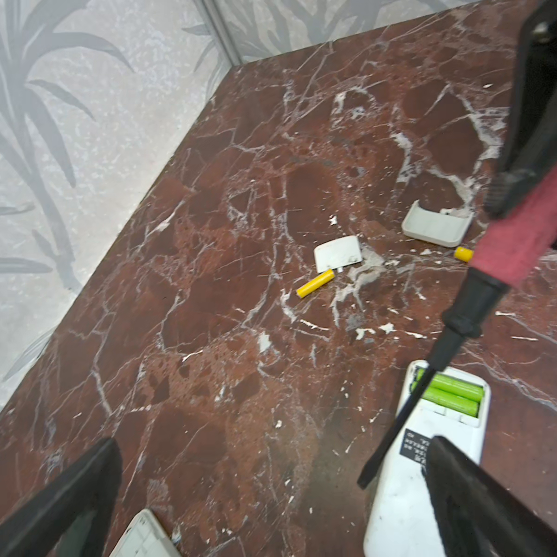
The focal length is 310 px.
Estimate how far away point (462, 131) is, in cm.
36.1
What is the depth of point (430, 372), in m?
0.136
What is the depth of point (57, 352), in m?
0.468
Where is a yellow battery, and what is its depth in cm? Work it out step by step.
Location: (322, 279)
Opposite edges: (298, 294), (333, 272)
Apparent size = √((333 − 298)² + (294 − 272)²) = 41 px
Physical size ≈ 4.3 cm
Depth = focal length × physical size / apparent size = 310 × 4.3 / 41 = 32.5 cm
